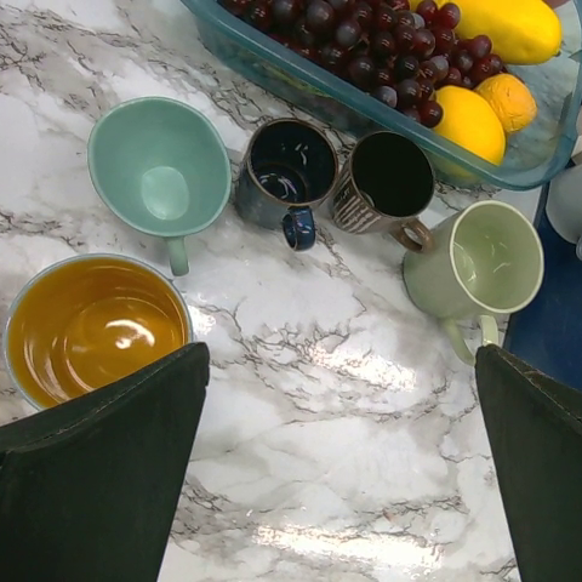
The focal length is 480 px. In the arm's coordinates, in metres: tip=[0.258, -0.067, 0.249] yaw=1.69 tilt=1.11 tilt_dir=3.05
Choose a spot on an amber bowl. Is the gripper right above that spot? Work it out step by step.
Amber bowl: pixel (91, 327)
Spot straight below the gripper: (234, 376)
Gap right in the picture ≈ -0.099 m
Gap up in the picture ≈ 0.031 m
Picture right, in the arm's axes = (cos(yaw), sin(yaw)) = (cos(1.69), sin(1.69)) = (-0.119, 0.993)
Picture up, in the arm's axes = (-sin(yaw), cos(yaw)) = (-0.993, -0.119)
Move = gap right × picture right + gap up × picture up = -0.099 × (-0.119, 0.993) + 0.031 × (-0.993, -0.119) = (-0.019, -0.102) m
New position = tip + move = (0.258, -0.067) + (-0.019, -0.102) = (0.239, -0.169) m
Distance to move = √((-0.019)² + (-0.102)²) = 0.104 m
Lined up (within 0.02 m)? 0.104 ≥ 0.02, so no
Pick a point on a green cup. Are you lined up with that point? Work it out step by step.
Green cup: pixel (479, 261)
Spot straight below the gripper: (234, 376)
Gap right in the picture ≈ 0.211 m
Gap up in the picture ≈ 0.106 m
Picture right, in the arm's axes = (cos(yaw), sin(yaw)) = (cos(1.69), sin(1.69)) = (-0.119, 0.993)
Picture up, in the arm's axes = (-sin(yaw), cos(yaw)) = (-0.993, -0.119)
Move = gap right × picture right + gap up × picture up = 0.211 × (-0.119, 0.993) + 0.106 × (-0.993, -0.119) = (-0.130, 0.197) m
New position = tip + move = (0.258, -0.067) + (-0.130, 0.197) = (0.128, 0.130) m
Distance to move = √((-0.130)² + 0.197²) = 0.236 m
Lined up (within 0.02 m)? 0.236 ≥ 0.02, so no
